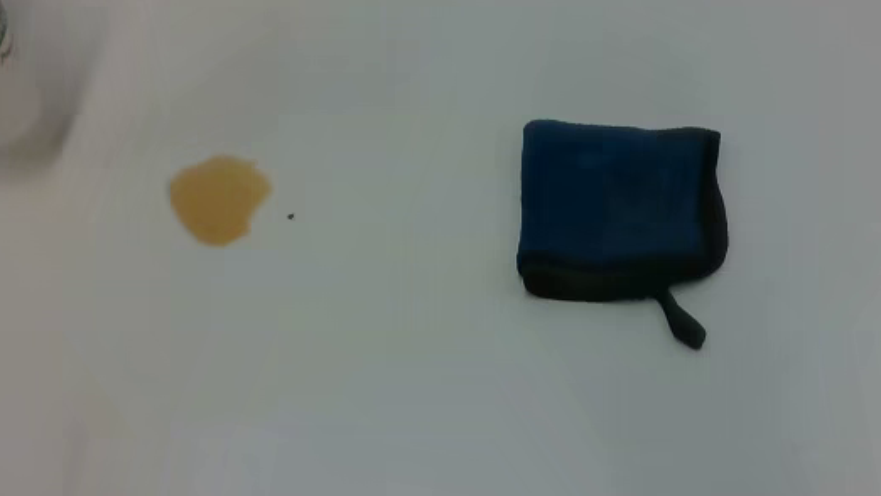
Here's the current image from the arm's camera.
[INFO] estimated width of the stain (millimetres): 56
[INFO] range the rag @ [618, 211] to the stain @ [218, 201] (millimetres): 237
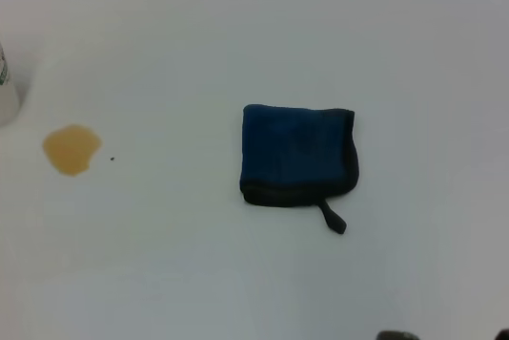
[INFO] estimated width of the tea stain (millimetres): 57
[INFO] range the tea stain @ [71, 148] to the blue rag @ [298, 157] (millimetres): 239
